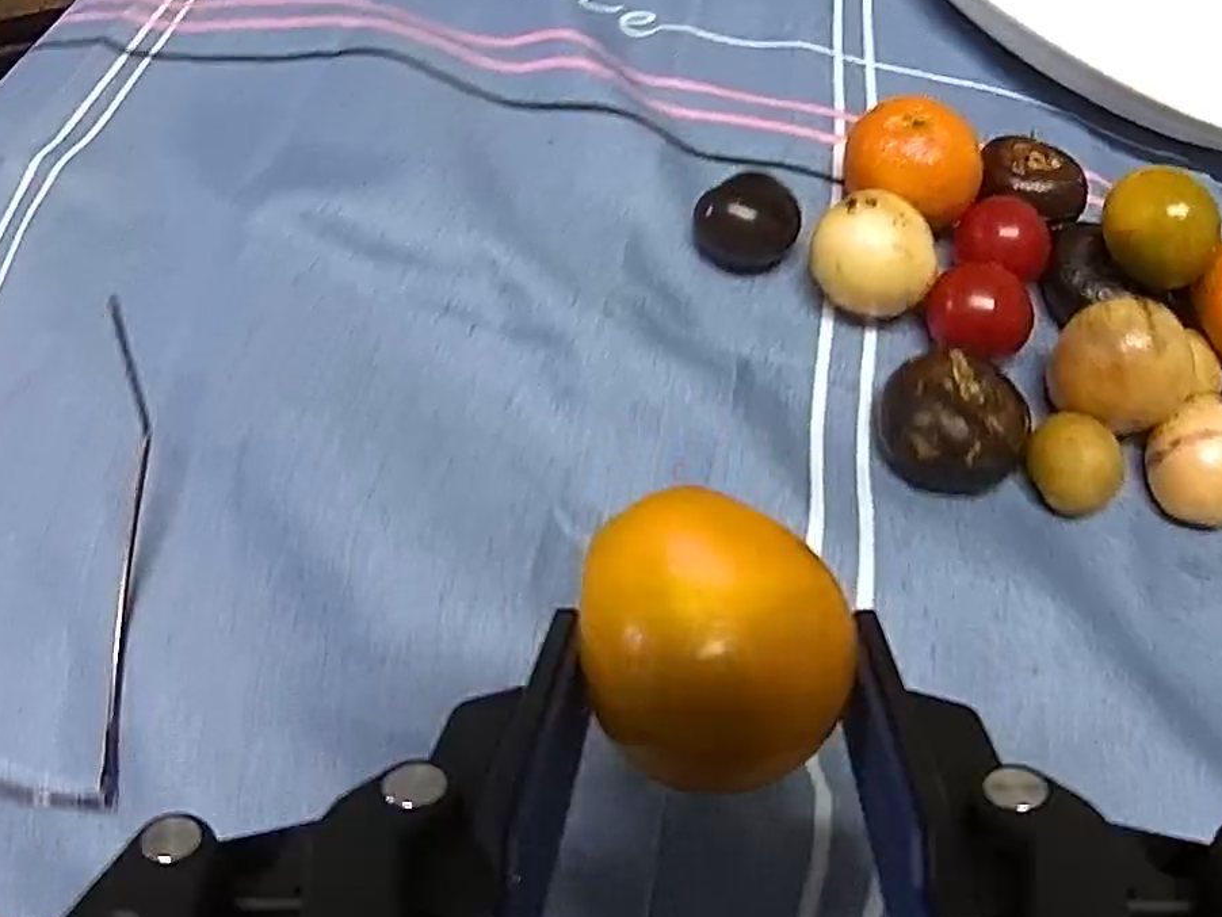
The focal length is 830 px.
If the yellow-brown round fruit at [714, 637] were exchanged with the dark fruit at [949, 411], would the yellow-brown round fruit at [714, 637] have to travel leftward in the camera's view?
No
Suppose a leash fixed at the camera lets a toy go as far as the dark fruit at [949, 411] at most. Could the toy get to the yellow-brown round fruit at [714, 637]?
Yes
To centre the dark fruit at [949, 411], which direction would be counterproductive to pan, right or left?
Left
Relative to the yellow-brown round fruit at [714, 637], does the dark fruit at [949, 411] belong to the background or the foreground of the shot?
The background
Rotate this image 180 degrees: would the yellow-brown round fruit at [714, 637] then appear lower than the dark fruit at [949, 411]?
No
